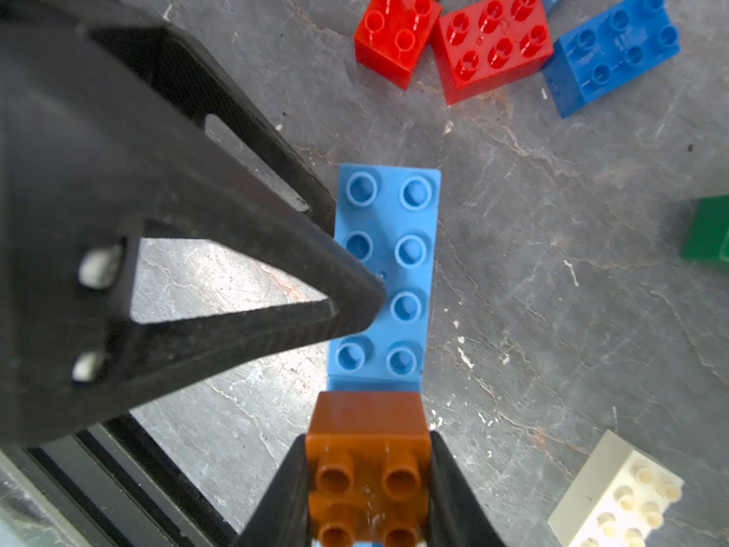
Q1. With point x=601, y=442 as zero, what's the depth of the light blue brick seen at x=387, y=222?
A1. -85 mm.

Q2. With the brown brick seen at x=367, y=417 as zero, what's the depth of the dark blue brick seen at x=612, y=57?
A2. 59 mm.

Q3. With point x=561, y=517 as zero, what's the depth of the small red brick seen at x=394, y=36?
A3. -31 mm.

